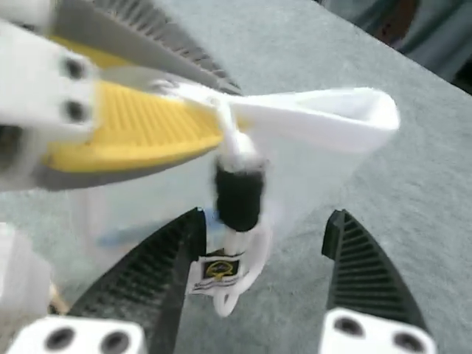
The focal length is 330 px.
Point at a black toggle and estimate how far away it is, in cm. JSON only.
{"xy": [236, 193], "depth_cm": 12.1}
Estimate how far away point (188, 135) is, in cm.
10.4
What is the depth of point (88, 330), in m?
0.074
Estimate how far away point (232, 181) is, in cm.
11.8
